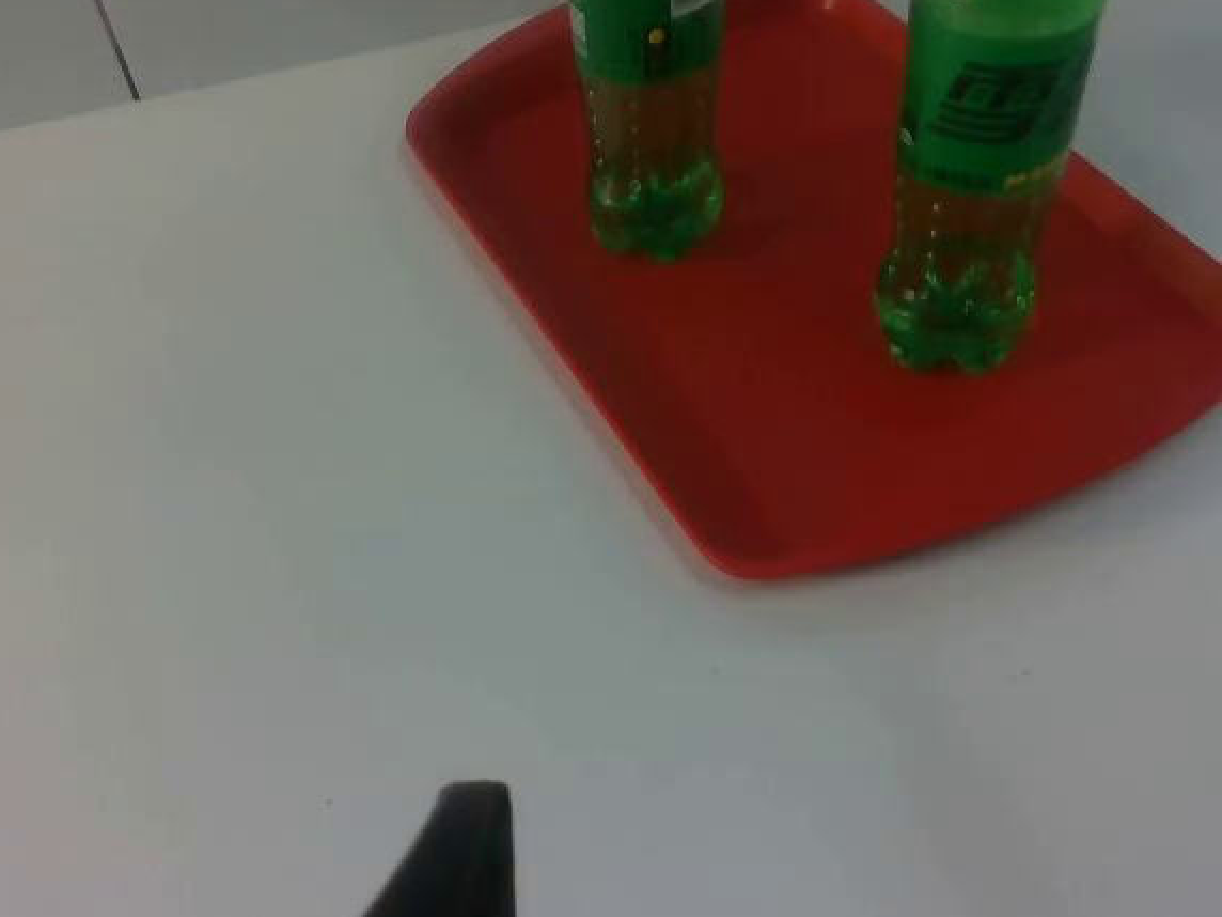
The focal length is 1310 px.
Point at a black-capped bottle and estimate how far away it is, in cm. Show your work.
Pixel: (977, 165)
Opposite edges: (895, 158), (1061, 178)
Size in pixels = √((1061 - 895)² + (178 - 158)²) = 167 px
Physical size ≈ 5.7 cm
Depth = focal length · physical size / size in pixels = 1310 · 5.7 / 167 = 44.7 cm
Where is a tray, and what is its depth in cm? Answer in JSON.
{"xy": [772, 405], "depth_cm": 53.0}
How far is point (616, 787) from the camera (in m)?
0.43
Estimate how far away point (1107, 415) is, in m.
0.51
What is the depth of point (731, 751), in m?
0.44
